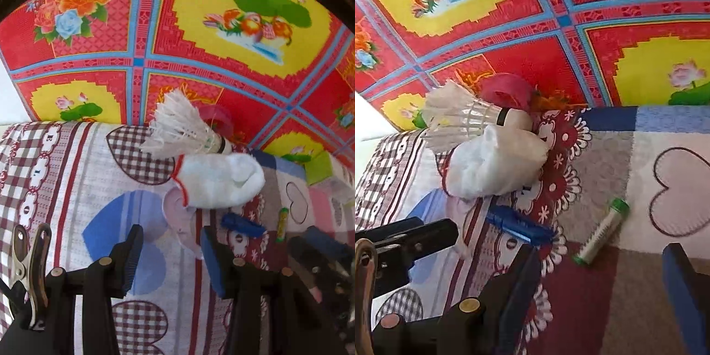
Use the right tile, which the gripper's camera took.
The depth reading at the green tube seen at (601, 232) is 14.7 cm.
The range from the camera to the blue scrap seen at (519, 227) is 17.2 cm.
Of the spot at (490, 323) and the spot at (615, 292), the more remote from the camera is the spot at (615, 292).
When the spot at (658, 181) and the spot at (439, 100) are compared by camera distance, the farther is the spot at (439, 100).
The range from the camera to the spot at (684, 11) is 11.4 cm.
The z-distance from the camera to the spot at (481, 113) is 20.8 cm.
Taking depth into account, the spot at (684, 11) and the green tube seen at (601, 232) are 12.8 cm apart.
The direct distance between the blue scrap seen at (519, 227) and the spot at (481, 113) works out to 9.1 cm.
